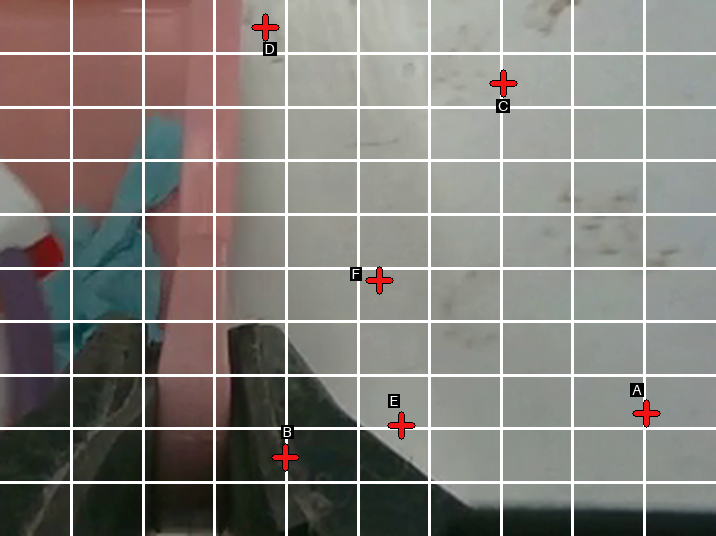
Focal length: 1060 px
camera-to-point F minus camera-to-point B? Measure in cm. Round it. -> around 23 centimeters
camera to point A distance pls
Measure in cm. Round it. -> around 33 centimeters
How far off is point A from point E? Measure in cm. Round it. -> around 7 centimeters
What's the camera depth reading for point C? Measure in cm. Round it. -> around 31 centimeters
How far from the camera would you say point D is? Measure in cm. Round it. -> around 30 centimeters
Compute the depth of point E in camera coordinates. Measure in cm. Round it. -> around 33 centimeters
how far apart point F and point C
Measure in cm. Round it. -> around 7 centimeters
